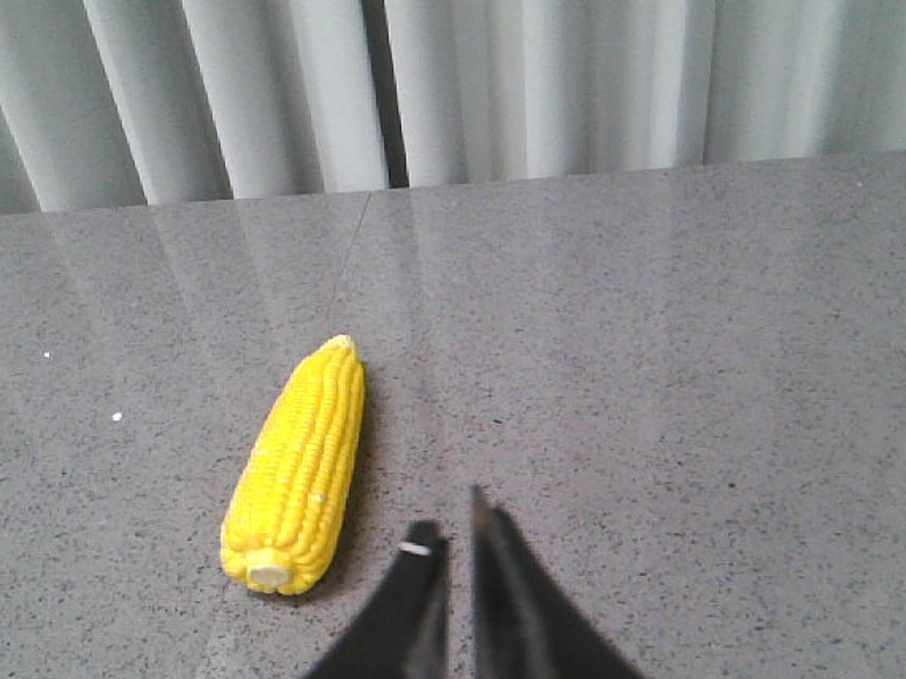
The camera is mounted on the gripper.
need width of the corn 48 mm.
